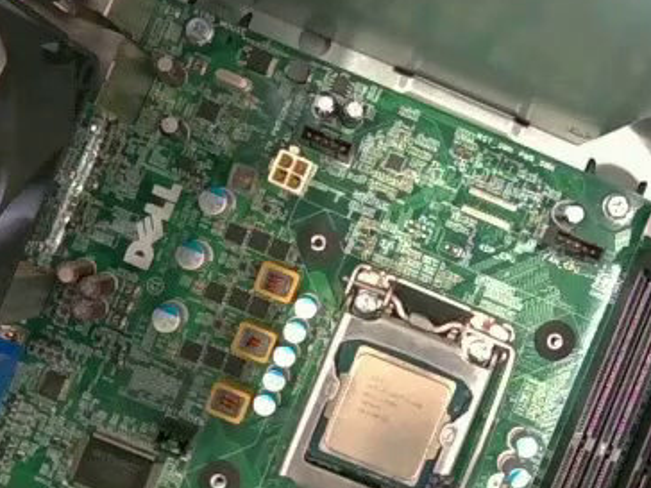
Q1. Estimate depth: point 526,40.
A1. 5.9 inches

Q2. Straight-line distance, point 494,354 to point 147,201?
A2. 4.3 inches

Q3. need distance point 154,472 to point 439,40
A3. 5.7 inches

Q4. Measure the straight-line distance from point 38,363 to point 548,345.
A4. 5.9 inches

Q5. How far away from the viewer does point 154,472 sit?
A5. 8.2 inches

